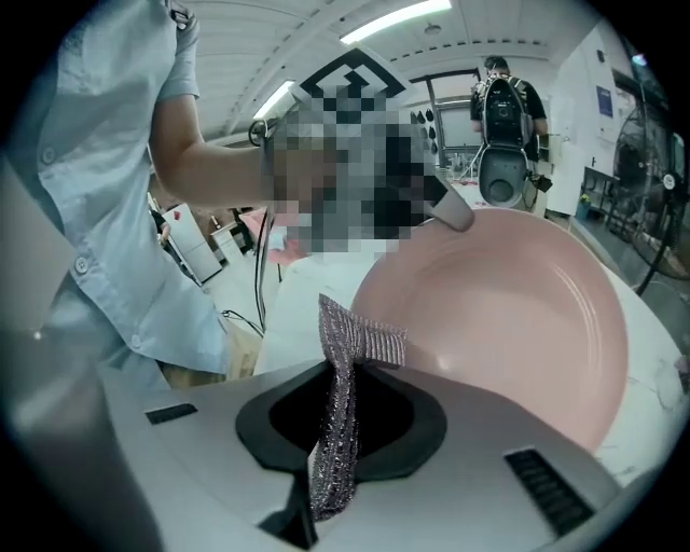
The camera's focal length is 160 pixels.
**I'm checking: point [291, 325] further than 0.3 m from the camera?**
No

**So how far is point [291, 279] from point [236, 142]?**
Around 4.34 m

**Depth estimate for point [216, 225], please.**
Around 2.99 m

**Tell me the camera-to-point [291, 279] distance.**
Around 0.32 m

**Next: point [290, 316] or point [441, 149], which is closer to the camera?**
Point [290, 316]

